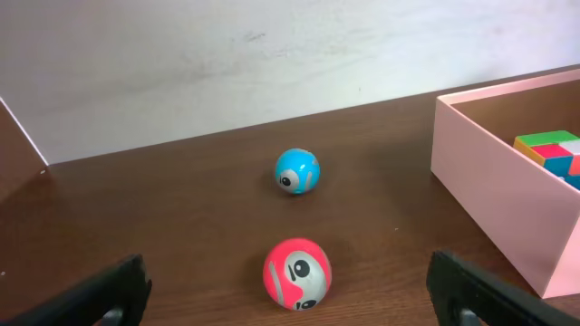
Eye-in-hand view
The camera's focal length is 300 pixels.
width of the blue ball near (297, 170)? [millimeters]
58 millimeters

need distance the red-and-grey ball near (297, 273) to the container near (498, 208)
[millimeters]
189 millimeters

Tell me which of the blue ball near (297, 170) and the container sits nearer to the lens.
the container

Who's closer to the camera, the red-and-grey ball near (297, 273) or the cube?
the red-and-grey ball

